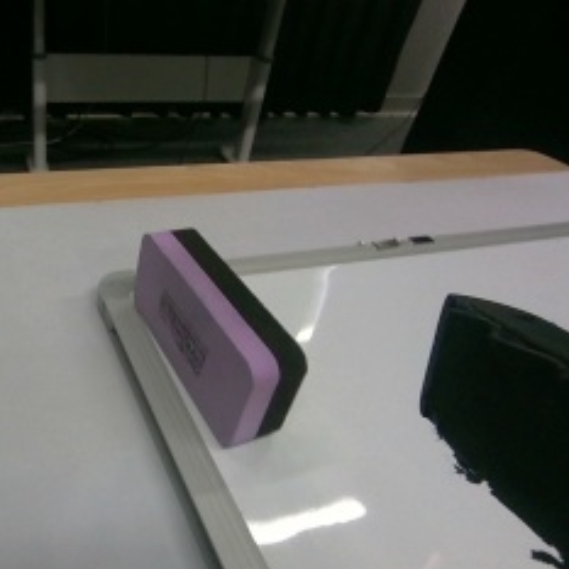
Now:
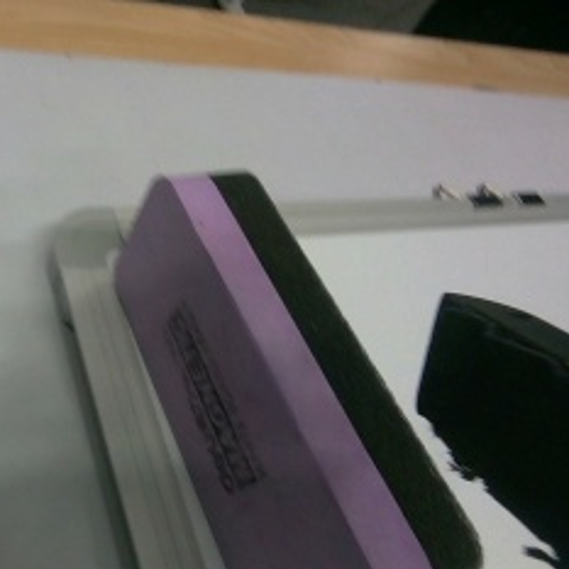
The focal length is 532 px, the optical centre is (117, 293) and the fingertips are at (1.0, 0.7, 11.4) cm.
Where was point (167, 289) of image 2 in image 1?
[155, 286]
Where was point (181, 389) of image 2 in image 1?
[170, 336]
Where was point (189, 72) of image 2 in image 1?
[177, 200]
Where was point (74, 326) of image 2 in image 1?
[116, 330]
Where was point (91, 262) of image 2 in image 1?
[121, 295]
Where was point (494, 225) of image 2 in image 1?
[394, 257]
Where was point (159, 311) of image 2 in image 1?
[154, 300]
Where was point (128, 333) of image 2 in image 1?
[144, 326]
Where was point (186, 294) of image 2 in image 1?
[164, 285]
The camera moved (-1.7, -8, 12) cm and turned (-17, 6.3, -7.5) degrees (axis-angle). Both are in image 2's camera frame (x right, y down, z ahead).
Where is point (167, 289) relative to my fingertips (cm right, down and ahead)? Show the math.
In image 1: (155, 286)
Lens distortion: small
Without the rotation = (155, 286) rotated by (17, -6.3, 7.5) degrees = (108, 125)
Parallax in y = 125 - 289 = -164 px
Pixels from centre = 125 - 293 = -168 px
Depth = (focal length × move down - pixels from centre × move ahead) / parallax = (532 × (-8) - (-168) × 12) / (-164) = (-4256 - (-2016)) / (-164) = -2240 / (-164) = 13.7 cm
Right of the camera = (x - centre x) × depth / focal length = (167 - 117) × 13.7 / 532 = 1.3 cm
Down from the camera = (y - centre y) × depth / focal length = (289 - 293) × 13.7 / 532 = -0.1 cm
Offset = (right, down, depth) - fingertips = (1.3, -0.1, 13.7) - (1.0, 0.7, 11.4) = (0.3, -0.8, 2.3) cm
Between the fingers? no
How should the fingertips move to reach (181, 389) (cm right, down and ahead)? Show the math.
In image 1: (170, 336)
Lens distortion: small
Without the rotation = (170, 336) rotated by (17, -6.3, 7.5) degrees = (116, 180)
Parallax in y = 180 - 389 = -209 px
Pixels from centre = 180 - 293 = -113 px
Depth = (focal length × move down - pixels from centre × move ahead) / parallax = (532 × (-8) - (-113) × 12) / (-209) = (-4256 - (-1356)) / (-209) = -2900 / (-209) = 13.9 cm
Right of the camera = (x - centre x) × depth / focal length = (181 - 117) × 13.9 / 532 = 1.7 cm
Down from the camera = (y - centre y) × depth / focal length = (389 - 293) × 13.9 / 532 = 2.5 cm
Offset = (right, down, depth) - fingertips = (1.7, 2.5, 13.9) - (1.0, 0.7, 11.4) = (0.7, 1.8, 2.5) cm
Between the fingers? no
